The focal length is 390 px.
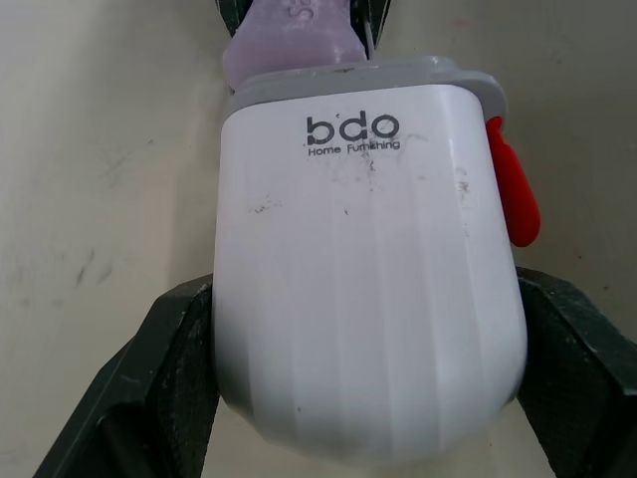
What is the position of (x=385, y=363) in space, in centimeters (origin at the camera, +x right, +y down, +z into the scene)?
(1.1, 2.0, 6.5)

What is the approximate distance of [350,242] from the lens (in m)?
0.07

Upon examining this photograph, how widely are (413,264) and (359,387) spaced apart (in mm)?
23

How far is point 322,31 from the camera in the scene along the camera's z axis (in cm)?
11.9

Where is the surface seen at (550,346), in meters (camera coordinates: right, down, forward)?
(0.041, 0.019, 0.069)

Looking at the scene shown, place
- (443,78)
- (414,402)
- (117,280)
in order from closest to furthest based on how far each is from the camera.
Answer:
(414,402), (443,78), (117,280)

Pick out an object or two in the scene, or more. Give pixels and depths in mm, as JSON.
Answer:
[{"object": "red latch", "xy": [513, 190], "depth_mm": 91}]

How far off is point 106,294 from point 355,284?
99mm

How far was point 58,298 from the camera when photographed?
13.3cm

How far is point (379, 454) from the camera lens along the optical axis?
6.5 cm

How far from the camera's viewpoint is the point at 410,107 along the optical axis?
0.272ft

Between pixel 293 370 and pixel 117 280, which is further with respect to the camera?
pixel 117 280

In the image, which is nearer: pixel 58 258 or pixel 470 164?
pixel 470 164

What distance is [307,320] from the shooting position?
0.07 meters

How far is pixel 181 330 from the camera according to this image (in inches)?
2.69

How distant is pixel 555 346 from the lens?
2.65 inches

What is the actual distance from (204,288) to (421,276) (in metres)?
0.04

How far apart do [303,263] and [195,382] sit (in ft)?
0.10
